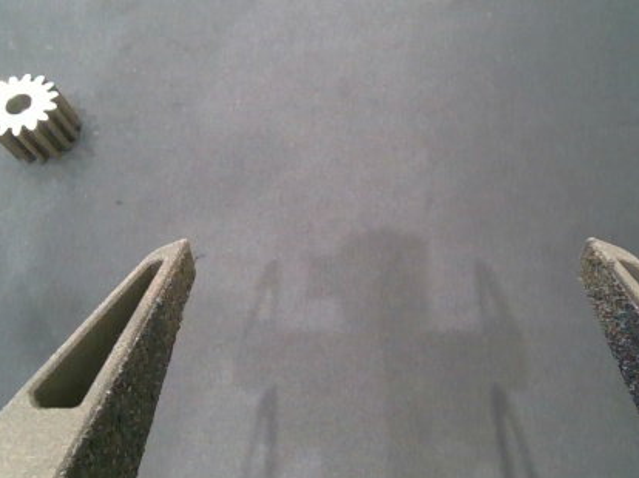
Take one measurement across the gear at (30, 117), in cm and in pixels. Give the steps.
Real size ≈ 4.1 cm
Edge pixels: (5, 145), (56, 90)
Apparent size = sqrt((56 - 5)^2 + (145 - 90)^2) = 75 px
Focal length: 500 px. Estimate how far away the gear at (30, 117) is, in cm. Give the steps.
Depth = focal length * real size / apparent size = 500 * 4.1 / 75 = 27.3 cm
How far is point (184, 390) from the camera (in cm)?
23.1
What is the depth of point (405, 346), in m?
0.23
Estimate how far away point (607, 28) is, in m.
0.31
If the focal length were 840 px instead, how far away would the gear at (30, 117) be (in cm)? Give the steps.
Depth = focal length * real size / apparent size = 840 * 4.1 / 75 = 45.9 cm
